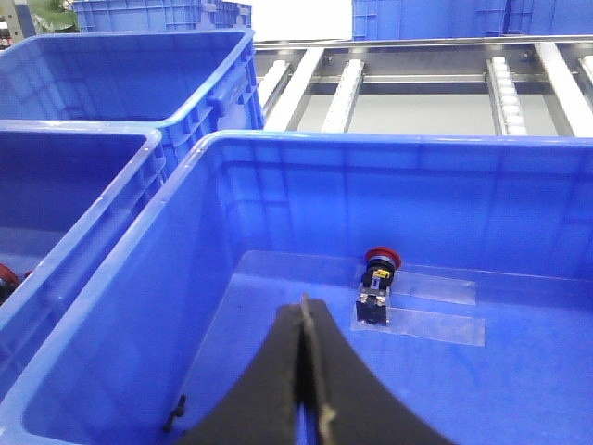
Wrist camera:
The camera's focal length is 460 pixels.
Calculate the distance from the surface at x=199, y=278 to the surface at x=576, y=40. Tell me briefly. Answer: Estimated: 94.1 cm.
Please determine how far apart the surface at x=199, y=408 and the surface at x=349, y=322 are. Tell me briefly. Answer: Just about 16.4 cm.
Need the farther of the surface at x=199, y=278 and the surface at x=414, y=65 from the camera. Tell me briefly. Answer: The surface at x=414, y=65 is further away.
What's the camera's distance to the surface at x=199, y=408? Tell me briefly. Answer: 40.6 cm, roughly.
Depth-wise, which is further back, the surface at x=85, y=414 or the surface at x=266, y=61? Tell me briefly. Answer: the surface at x=266, y=61
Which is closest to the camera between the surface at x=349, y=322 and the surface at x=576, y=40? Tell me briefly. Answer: It's the surface at x=349, y=322.
